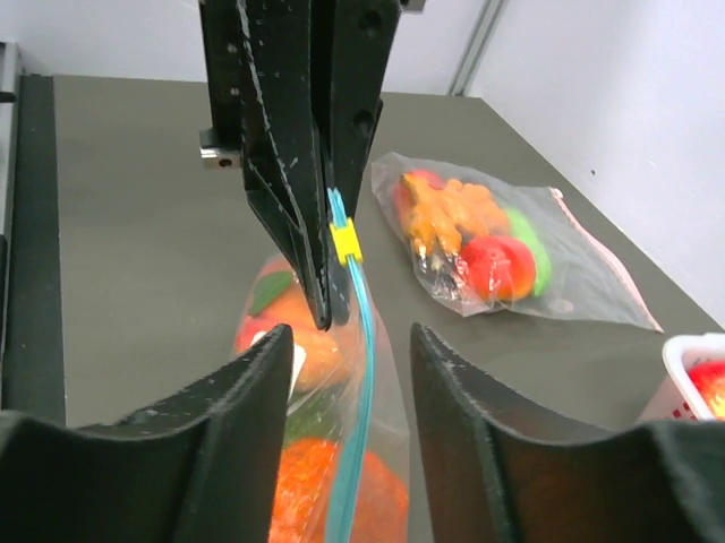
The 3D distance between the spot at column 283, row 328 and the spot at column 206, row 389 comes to 5 cm.
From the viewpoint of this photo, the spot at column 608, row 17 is 63 cm away.
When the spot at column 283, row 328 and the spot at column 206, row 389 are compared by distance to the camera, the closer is the spot at column 206, row 389.
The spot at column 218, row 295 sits 39 cm from the camera.
